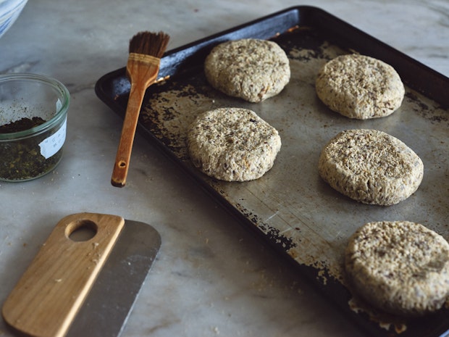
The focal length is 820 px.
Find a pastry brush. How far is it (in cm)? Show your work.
Pixel: (140, 83)
Edge pixels: (116, 186), (151, 32)
Size in the image = sqrt((151 - 116)^2 + (186 - 32)^2) = 158 px
Actual size ≈ 16.6 cm
Depth = focal length * actual size / size in the image = 820 * 16.6 / 158 = 86.2 cm
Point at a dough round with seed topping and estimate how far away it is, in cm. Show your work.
Pixel: (371, 167)
Edge pixels: (320, 154), (421, 179)
Size in the image = sqrt((421 - 320)^2 + (179 - 154)^2) = 104 px
Actual size ≈ 10.2 cm
Depth = focal length * actual size / size in the image = 820 * 10.2 / 104 = 80.4 cm
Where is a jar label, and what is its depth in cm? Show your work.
Pixel: (53, 142)
Edge pixels: (43, 156), (66, 119)
Size in the image = sqrt((66 - 43)^2 + (156 - 119)^2) = 44 px
Actual size ≈ 4.3 cm
Depth = focal length * actual size / size in the image = 820 * 4.3 / 44 = 80.1 cm
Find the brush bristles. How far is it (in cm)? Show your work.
Pixel: (149, 43)
Edge pixels: (129, 44), (167, 43)
Size in the image = sqrt((167 - 129)^2 + (44 - 43)^2) = 38 px
Actual size ≈ 4.1 cm
Depth = focal length * actual size / size in the image = 820 * 4.1 / 38 = 88.5 cm
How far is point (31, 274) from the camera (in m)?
0.71
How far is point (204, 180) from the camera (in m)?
0.79
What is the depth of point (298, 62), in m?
0.97
